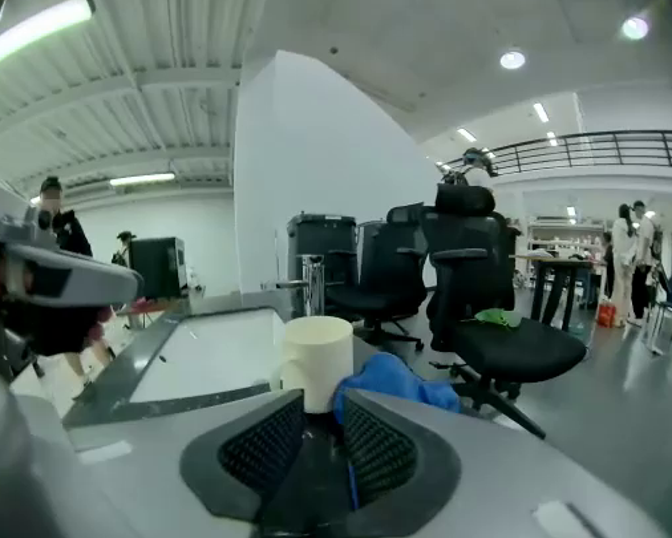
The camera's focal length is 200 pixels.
(1) For this image, determine the depth of the cloth near (405, 383). Use a full sentence.
Solution: Seen from the camera, the cloth near (405, 383) lies at a depth of 16.0 cm.
(2) Could you tell me how far apart the cloth near (405, 383) and the surface at (401, 152) really are? Use a full sentence.
Solution: The distance from the cloth near (405, 383) to the surface at (401, 152) is 357.1 cm.
(3) Kindly provide the distance between the surface at (211, 118) and the mug near (318, 354). Use a full sentence.
Solution: The actual distance between the surface at (211, 118) and the mug near (318, 354) is close to 322.0 cm.
(4) From where this photo was taken, how far away is the mug near (318, 354)? Use a full sentence.
Solution: In this image, the depth of the mug near (318, 354) is roughly 18.0 cm.
(5) What is the true 3D distance from the surface at (360, 365) to the surface at (160, 388)? Use a full sentence.
Solution: Between the surface at (360, 365) and the surface at (160, 388), the distance is 31.5 cm.
(6) How far would I have to move to get from the surface at (456, 160) to the surface at (326, 424) in a straight line? Use a full sentence.
Solution: The vector from the surface at (456, 160) to the surface at (326, 424) has a length of 772.7 cm.
